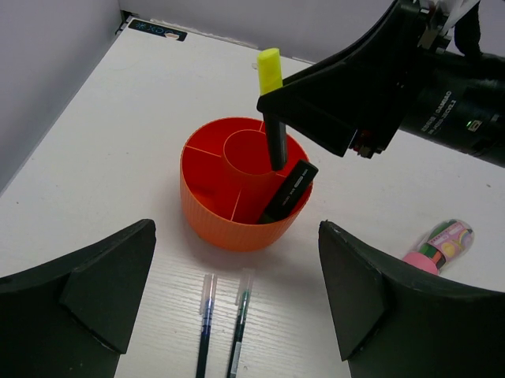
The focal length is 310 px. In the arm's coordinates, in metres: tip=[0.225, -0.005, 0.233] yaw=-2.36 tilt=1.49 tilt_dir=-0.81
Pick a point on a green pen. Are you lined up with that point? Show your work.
Green pen: at (248, 276)
Where the gripper would land, going straight down: (198, 324)
Gap right in the image ~ 0.054 m
Gap up in the image ~ 0.057 m
Image right, in the arm's axes = (cos(yaw), sin(yaw)) = (cos(-2.36), sin(-2.36)) = (-0.710, -0.704)
Image up, in the arm's axes = (-sin(yaw), cos(yaw)) = (0.704, -0.710)
Move = gap right * image right + gap up * image up = 0.054 * (-0.710, -0.704) + 0.057 * (0.704, -0.710) = (0.002, -0.078) m
Target = tip + move = (0.225, -0.005) + (0.002, -0.078) = (0.227, -0.083) m
Distance to move = sqrt(0.002**2 + (-0.078)**2) = 0.078 m
Lined up (within 0.02 m)? 0.078 >= 0.02, so no
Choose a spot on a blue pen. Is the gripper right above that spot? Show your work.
Blue pen: at (211, 279)
Where the gripper would land, going straight down: (198, 324)
Gap right in the image ~ 0.010 m
Gap up in the image ~ 0.050 m
Image right, in the arm's axes = (cos(yaw), sin(yaw)) = (cos(-2.36), sin(-2.36)) = (-0.710, -0.704)
Image up, in the arm's axes = (-sin(yaw), cos(yaw)) = (0.704, -0.710)
Move = gap right * image right + gap up * image up = 0.010 * (-0.710, -0.704) + 0.050 * (0.704, -0.710) = (0.028, -0.043) m
Target = tip + move = (0.225, -0.005) + (0.028, -0.043) = (0.253, -0.048) m
Distance to move = sqrt(0.028**2 + (-0.043)**2) = 0.051 m
Lined up (within 0.02 m)? 0.051 >= 0.02, so no
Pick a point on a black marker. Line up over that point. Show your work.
Black marker: at (286, 197)
Where the gripper would land, going straight down: (198, 324)
Gap right in the image ~ 0.077 m
Gap up in the image ~ 0.114 m
Image right, in the arm's axes = (cos(yaw), sin(yaw)) = (cos(-2.36), sin(-2.36)) = (-0.710, -0.704)
Image up, in the arm's axes = (-sin(yaw), cos(yaw)) = (0.704, -0.710)
Move = gap right * image right + gap up * image up = 0.077 * (-0.710, -0.704) + 0.114 * (0.704, -0.710) = (0.026, -0.135) m
Target = tip + move = (0.225, -0.005) + (0.026, -0.135) = (0.251, -0.140) m
Distance to move = sqrt(0.026**2 + (-0.135)**2) = 0.137 m
Lined up before moving (within 0.02 m)? 0.137 >= 0.02, so no
